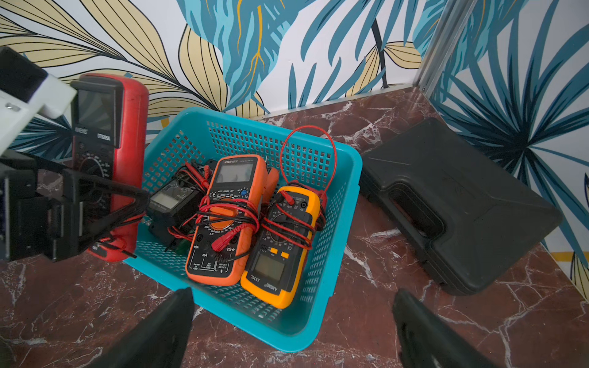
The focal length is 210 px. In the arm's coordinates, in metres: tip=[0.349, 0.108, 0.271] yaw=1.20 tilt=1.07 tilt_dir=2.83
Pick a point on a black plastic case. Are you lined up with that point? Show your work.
Black plastic case: pixel (462, 204)
Where the gripper would land if it went straight down: (304, 319)
Error right in the image: about 0.237 m
Error up in the image: about 0.139 m
Image right, in the arm's axes = (cos(yaw), sin(yaw)) = (cos(1.20), sin(1.20)) = (0.362, 0.932)
Image up, in the arm's axes = (-sin(yaw), cos(yaw)) = (-0.932, 0.362)
Move = error right * image right + error up * image up = 0.237 * (0.362, 0.932) + 0.139 * (-0.932, 0.362) = (-0.044, 0.271) m
Goal = tip + move = (0.349, 0.108) + (-0.044, 0.271) = (0.305, 0.379) m
Distance to move = sqrt((-0.044)^2 + 0.271^2) = 0.275 m
Lined up (within 0.02 m)? 0.275 >= 0.02, so no
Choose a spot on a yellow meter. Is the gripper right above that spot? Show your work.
Yellow meter: pixel (280, 248)
Where the gripper would land if it went straight down: (304, 319)
Error right in the image: about -0.029 m
Error up in the image: about 0.072 m
Image right, in the arm's axes = (cos(yaw), sin(yaw)) = (cos(1.20), sin(1.20)) = (0.362, 0.932)
Image up, in the arm's axes = (-sin(yaw), cos(yaw)) = (-0.932, 0.362)
Move = error right * image right + error up * image up = -0.029 * (0.362, 0.932) + 0.072 * (-0.932, 0.362) = (-0.078, -0.001) m
Goal = tip + move = (0.349, 0.108) + (-0.078, -0.001) = (0.271, 0.107) m
Distance to move = sqrt((-0.078)^2 + (-0.001)^2) = 0.078 m
Lined up (within 0.02 m)? 0.078 >= 0.02, so no
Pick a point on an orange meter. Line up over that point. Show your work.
Orange meter: pixel (229, 220)
Where the gripper would land if it went straight down: (304, 319)
Error right in the image: about -0.094 m
Error up in the image: about 0.101 m
Image right, in the arm's axes = (cos(yaw), sin(yaw)) = (cos(1.20), sin(1.20)) = (0.362, 0.932)
Image up, in the arm's axes = (-sin(yaw), cos(yaw)) = (-0.932, 0.362)
Move = error right * image right + error up * image up = -0.094 * (0.362, 0.932) + 0.101 * (-0.932, 0.362) = (-0.128, -0.051) m
Goal = tip + move = (0.349, 0.108) + (-0.128, -0.051) = (0.221, 0.057) m
Distance to move = sqrt((-0.128)^2 + (-0.051)^2) = 0.138 m
Already lined up (within 0.02 m)? 0.138 >= 0.02, so no
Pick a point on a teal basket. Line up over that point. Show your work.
Teal basket: pixel (350, 178)
Where the gripper would land if it went straight down: (304, 319)
Error right in the image: about 0.071 m
Error up in the image: about 0.162 m
Image right, in the arm's axes = (cos(yaw), sin(yaw)) = (cos(1.20), sin(1.20)) = (0.362, 0.932)
Image up, in the arm's axes = (-sin(yaw), cos(yaw)) = (-0.932, 0.362)
Move = error right * image right + error up * image up = 0.071 * (0.362, 0.932) + 0.162 * (-0.932, 0.362) = (-0.125, 0.125) m
Goal = tip + move = (0.349, 0.108) + (-0.125, 0.125) = (0.224, 0.233) m
Distance to move = sqrt((-0.125)^2 + 0.125^2) = 0.177 m
Already lined up (within 0.02 m)? 0.177 >= 0.02, so no
